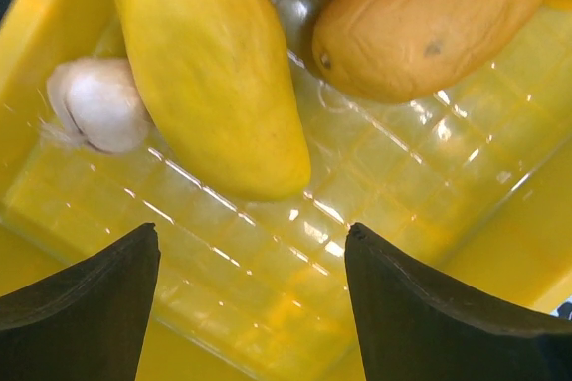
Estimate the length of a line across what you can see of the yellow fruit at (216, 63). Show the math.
Actual size ≈ 6.1 cm
Opposite edges: (137, 84), (286, 46)
Size in pixels = √((286 − 137)² + (84 − 46)²) = 154 px
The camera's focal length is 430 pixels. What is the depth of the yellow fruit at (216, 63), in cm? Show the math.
Depth = focal length × actual size / size in pixels = 430 × 6.1 / 154 = 17.0 cm
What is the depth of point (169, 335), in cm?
25.8
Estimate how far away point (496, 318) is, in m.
0.069
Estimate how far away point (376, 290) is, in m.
0.110
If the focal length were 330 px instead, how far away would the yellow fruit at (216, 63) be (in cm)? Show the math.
Depth = focal length × actual size / size in pixels = 330 × 6.1 / 154 = 13.1 cm
